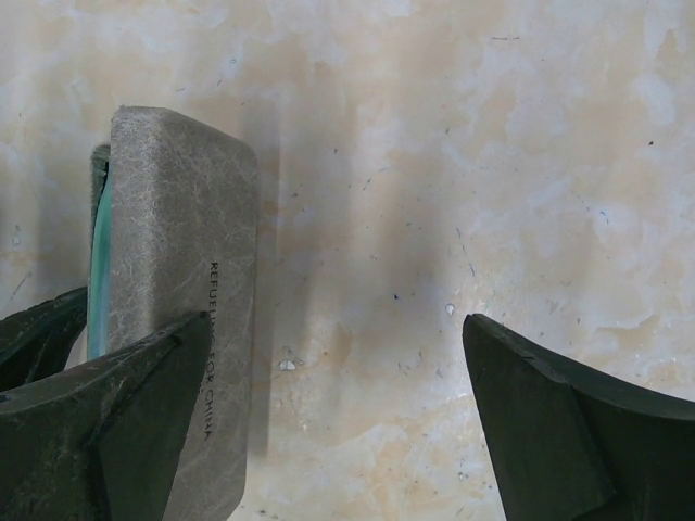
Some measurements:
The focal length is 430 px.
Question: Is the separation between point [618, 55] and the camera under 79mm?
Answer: no

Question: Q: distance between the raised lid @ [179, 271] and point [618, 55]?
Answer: 210mm

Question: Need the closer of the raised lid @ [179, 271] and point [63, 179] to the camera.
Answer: the raised lid @ [179, 271]

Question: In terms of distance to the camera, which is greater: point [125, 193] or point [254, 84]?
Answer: point [254, 84]

